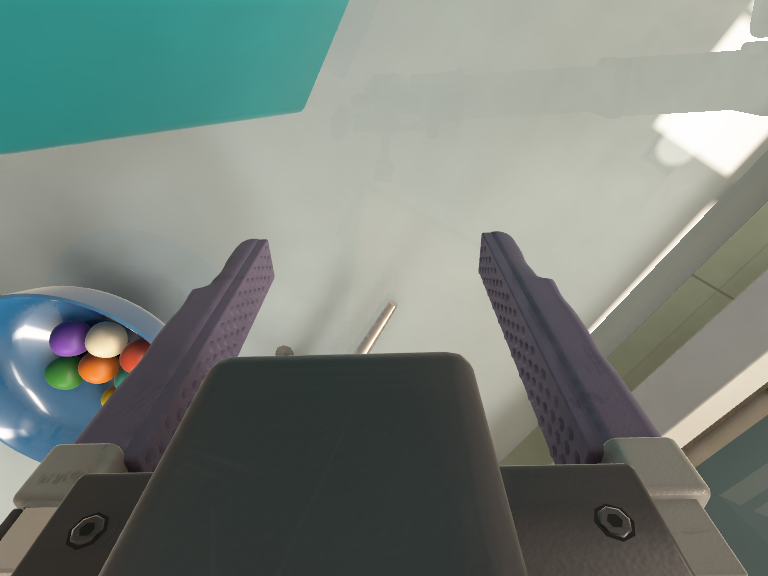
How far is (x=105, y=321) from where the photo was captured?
34.4 cm

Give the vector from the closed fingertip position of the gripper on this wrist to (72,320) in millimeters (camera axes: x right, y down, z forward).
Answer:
(-243, 38, 173)

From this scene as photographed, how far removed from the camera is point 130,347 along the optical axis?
1.089ft

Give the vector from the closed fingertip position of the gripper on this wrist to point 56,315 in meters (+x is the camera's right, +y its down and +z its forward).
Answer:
(-0.250, 0.034, 0.167)

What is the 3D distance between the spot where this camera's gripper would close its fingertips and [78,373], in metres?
0.314

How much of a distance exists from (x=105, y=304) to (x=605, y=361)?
12.05 inches

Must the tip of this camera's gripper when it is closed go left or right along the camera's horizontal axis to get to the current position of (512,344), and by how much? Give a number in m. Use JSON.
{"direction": "right", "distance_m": 0.040}

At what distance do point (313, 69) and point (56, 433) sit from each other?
0.384m

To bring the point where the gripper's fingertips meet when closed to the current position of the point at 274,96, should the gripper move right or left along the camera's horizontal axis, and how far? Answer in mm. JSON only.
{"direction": "left", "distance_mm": 33}

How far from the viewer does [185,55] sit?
90 mm

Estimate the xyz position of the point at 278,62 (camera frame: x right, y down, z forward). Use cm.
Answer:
(-3.3, -7.0, 13.4)

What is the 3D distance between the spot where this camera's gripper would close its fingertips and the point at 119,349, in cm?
26.7

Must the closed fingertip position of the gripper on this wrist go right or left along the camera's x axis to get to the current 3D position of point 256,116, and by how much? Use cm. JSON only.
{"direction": "left", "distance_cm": 3.8}

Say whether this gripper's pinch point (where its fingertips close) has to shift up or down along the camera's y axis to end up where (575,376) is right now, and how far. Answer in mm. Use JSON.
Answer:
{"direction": "down", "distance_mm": 32}

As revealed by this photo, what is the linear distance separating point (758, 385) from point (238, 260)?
0.368 meters

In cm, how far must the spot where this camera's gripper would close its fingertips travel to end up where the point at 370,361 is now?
12.1

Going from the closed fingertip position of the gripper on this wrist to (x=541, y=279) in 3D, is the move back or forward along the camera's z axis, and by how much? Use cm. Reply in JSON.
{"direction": "back", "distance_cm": 4.0}

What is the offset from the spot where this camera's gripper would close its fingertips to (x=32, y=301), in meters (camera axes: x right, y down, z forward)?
(-0.256, 0.023, 0.150)

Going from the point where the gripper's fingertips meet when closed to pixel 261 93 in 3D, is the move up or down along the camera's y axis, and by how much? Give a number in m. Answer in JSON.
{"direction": "up", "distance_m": 0.048}

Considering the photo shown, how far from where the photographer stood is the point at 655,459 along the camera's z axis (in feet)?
0.237
